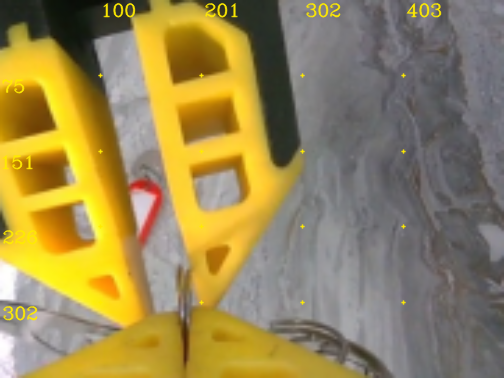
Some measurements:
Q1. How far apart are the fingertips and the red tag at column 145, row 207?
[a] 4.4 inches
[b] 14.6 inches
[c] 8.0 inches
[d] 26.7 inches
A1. c

